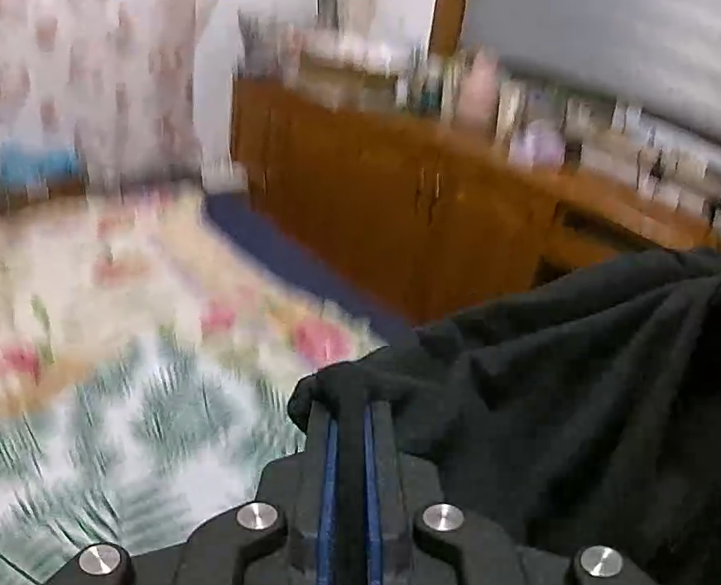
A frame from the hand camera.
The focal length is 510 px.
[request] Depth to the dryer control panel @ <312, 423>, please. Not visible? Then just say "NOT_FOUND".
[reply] NOT_FOUND
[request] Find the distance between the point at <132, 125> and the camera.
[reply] Relative to the camera, the point at <132, 125> sits at a depth of 5.8 feet.
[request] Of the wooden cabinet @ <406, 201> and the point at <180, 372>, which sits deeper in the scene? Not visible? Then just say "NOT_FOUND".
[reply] Between the wooden cabinet @ <406, 201> and the point at <180, 372>, the greater distance from the camera belongs to the wooden cabinet @ <406, 201>.
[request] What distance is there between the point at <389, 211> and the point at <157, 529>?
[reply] The vector from the point at <389, 211> to the point at <157, 529> has a length of 4.1 feet.
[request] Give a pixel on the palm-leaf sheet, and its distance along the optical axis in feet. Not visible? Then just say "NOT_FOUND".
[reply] <100, 466>, 1.8 feet
